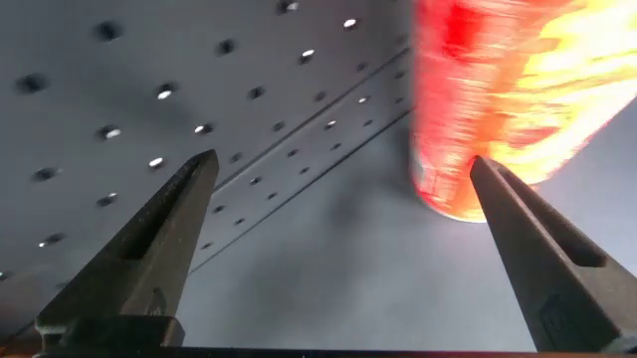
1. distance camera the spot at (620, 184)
0.175 m
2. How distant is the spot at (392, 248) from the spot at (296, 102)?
0.100 m
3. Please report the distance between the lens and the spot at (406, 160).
0.207 m
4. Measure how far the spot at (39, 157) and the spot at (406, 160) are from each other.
0.179 m
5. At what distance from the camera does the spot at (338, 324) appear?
0.180 m
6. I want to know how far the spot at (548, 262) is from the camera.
0.083 m
